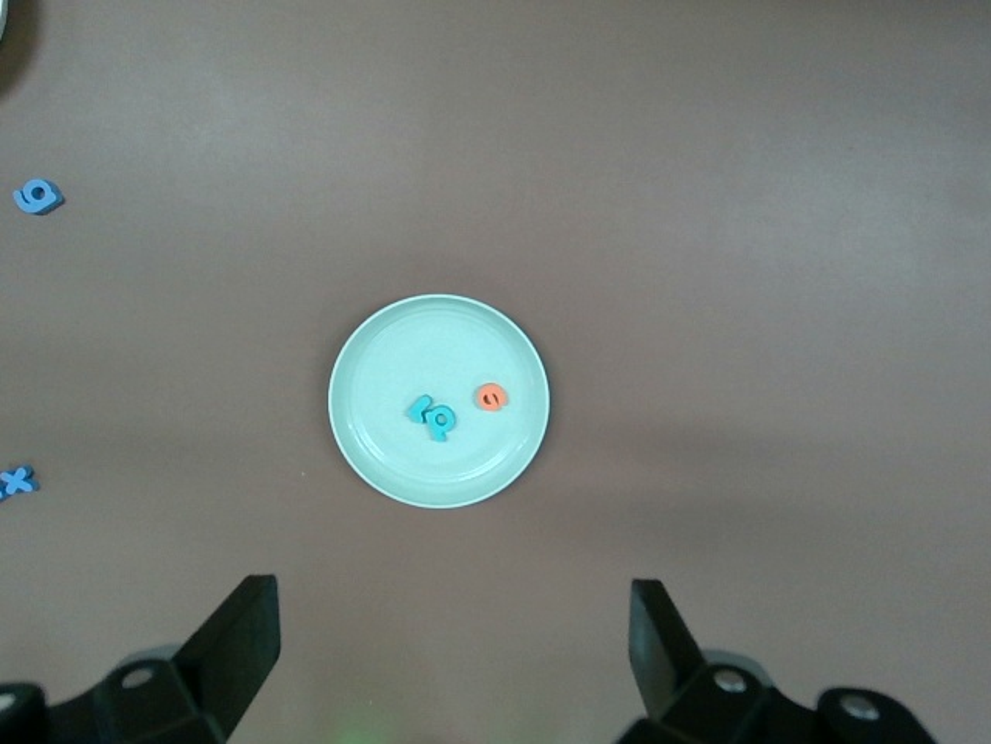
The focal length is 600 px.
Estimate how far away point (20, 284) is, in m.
0.531
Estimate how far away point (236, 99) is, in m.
0.508
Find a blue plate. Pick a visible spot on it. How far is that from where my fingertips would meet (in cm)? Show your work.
Where the fingertips would meet: pixel (459, 592), depth ~ 16.4 cm
Blue plate: pixel (435, 450), depth ~ 56.7 cm
Ahead = object depth - fingertip depth = 56.7 - 16.4 = 40.3 cm
Right of the fingertips ~ -4.9 cm
Down from the fingertips ~ 1.2 cm
Total distance = sqrt(ahead**2 + right**2 + down**2) = sqrt(40.3**2 + (-4.9)**2 + 1.2**2) = 40.6 cm
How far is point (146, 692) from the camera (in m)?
0.101
